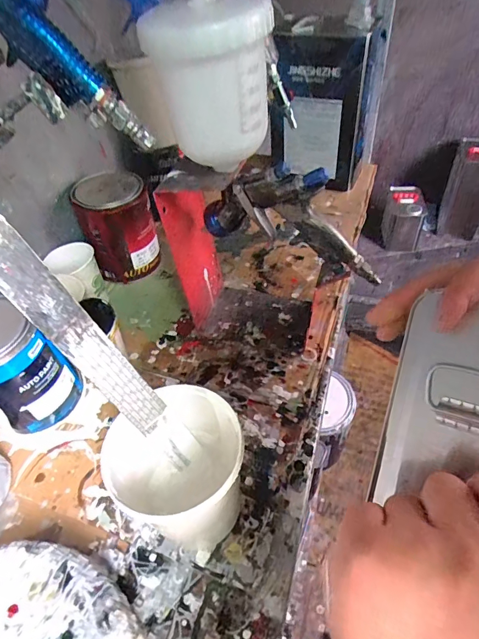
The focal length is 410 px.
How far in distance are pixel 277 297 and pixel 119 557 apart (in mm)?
378

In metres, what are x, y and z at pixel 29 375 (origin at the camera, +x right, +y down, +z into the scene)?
(-0.218, 0.058, 0.424)

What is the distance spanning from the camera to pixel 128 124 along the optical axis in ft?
0.899

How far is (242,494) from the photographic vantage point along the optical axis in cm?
41.2

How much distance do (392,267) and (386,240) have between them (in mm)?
122

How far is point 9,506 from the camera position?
0.432 metres

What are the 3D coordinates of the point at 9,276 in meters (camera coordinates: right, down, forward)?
(-0.150, -0.028, 0.265)

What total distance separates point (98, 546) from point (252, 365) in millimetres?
257

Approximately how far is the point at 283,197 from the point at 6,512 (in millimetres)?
435

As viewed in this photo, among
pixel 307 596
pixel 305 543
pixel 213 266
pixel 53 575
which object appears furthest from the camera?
pixel 307 596

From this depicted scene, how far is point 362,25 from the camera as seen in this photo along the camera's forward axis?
2.160 ft

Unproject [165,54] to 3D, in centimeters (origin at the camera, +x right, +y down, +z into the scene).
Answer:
(-5.9, -20.8, 32.1)

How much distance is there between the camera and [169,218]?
452 millimetres

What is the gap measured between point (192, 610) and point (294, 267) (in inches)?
18.25

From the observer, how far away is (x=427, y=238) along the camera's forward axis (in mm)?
1447

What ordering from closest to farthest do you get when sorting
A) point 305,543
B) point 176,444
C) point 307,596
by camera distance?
point 176,444, point 305,543, point 307,596

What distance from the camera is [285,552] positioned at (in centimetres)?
38.7

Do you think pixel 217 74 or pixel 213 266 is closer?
pixel 217 74

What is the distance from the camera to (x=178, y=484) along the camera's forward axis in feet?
1.308

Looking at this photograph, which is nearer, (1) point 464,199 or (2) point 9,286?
(2) point 9,286

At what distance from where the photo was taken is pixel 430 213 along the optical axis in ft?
4.629

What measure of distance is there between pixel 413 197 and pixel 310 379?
112.3 cm
